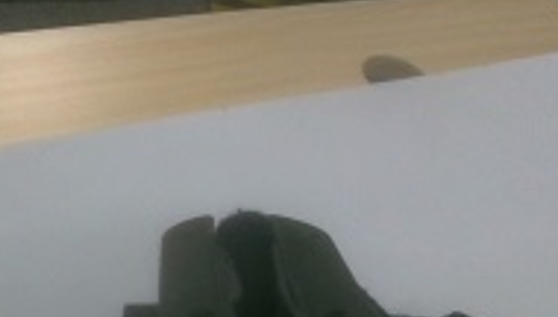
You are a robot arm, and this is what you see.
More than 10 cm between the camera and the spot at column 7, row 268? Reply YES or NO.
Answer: YES
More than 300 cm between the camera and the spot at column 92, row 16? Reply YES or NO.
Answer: NO
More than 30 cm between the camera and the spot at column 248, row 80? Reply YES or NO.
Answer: YES
